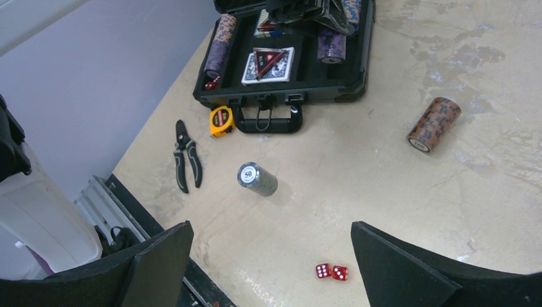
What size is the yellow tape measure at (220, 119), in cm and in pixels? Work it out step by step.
True size ≈ 5.9 cm
Opposite edges: (218, 107), (223, 135)
Size in the image = √((223 - 218)² + (135 - 107)²) = 28 px
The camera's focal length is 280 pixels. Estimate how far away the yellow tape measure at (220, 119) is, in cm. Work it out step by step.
Distance = focal length · true size / size in the image = 280 · 5.9 / 28 = 59.0 cm
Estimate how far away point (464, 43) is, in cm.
42.0
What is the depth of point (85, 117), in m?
0.597
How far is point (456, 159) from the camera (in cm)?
37.0
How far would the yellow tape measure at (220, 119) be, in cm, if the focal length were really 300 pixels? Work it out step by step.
Distance = focal length · true size / size in the image = 300 · 5.9 / 28 = 63.2 cm
